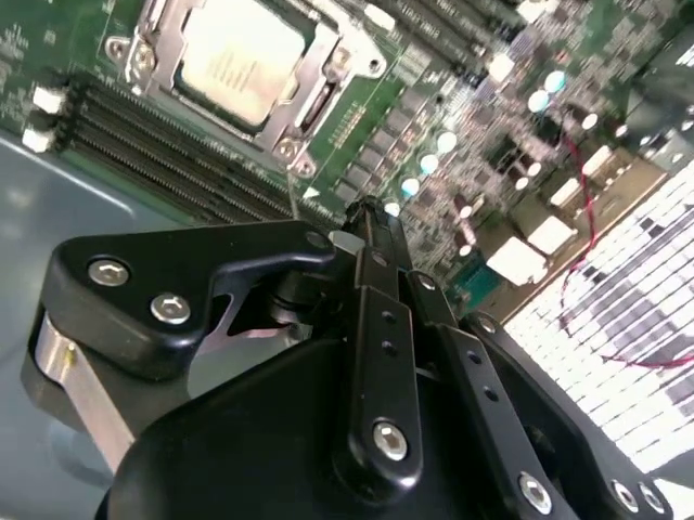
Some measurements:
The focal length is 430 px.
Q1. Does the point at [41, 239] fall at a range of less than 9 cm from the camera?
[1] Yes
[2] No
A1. 2

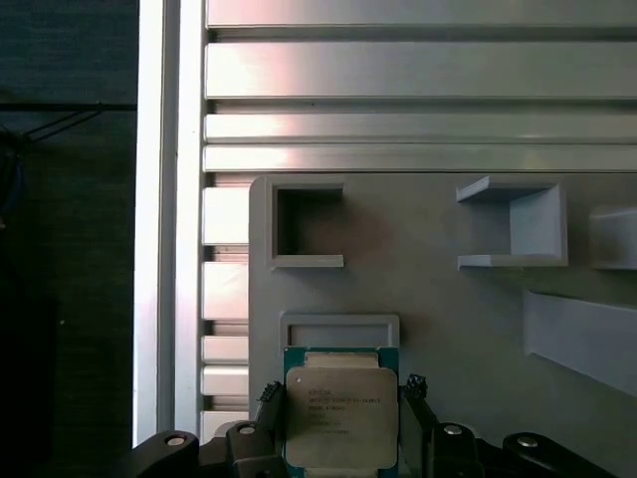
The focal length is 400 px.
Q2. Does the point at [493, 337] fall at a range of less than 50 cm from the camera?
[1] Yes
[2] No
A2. 1

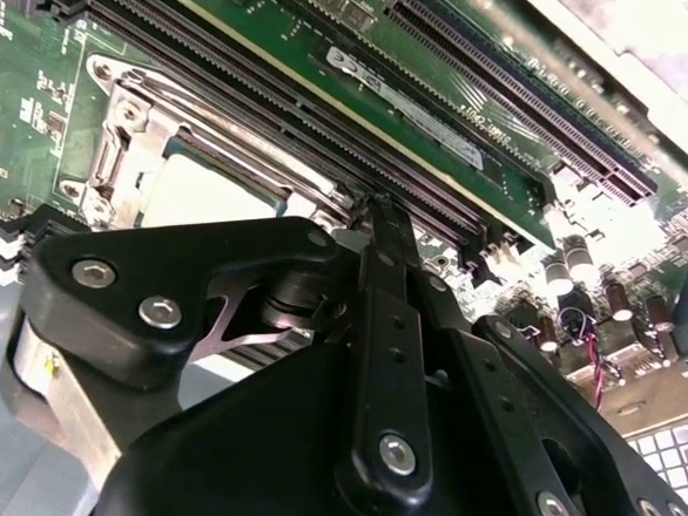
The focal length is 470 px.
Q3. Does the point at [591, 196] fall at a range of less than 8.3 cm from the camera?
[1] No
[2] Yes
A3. 1

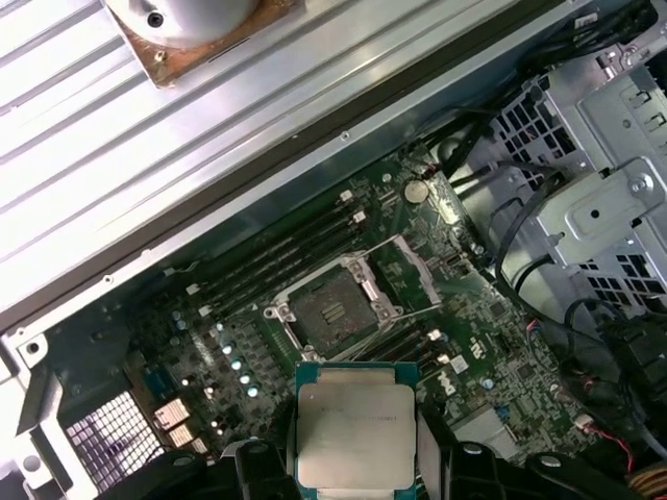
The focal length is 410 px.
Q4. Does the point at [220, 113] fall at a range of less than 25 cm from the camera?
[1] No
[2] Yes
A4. 1

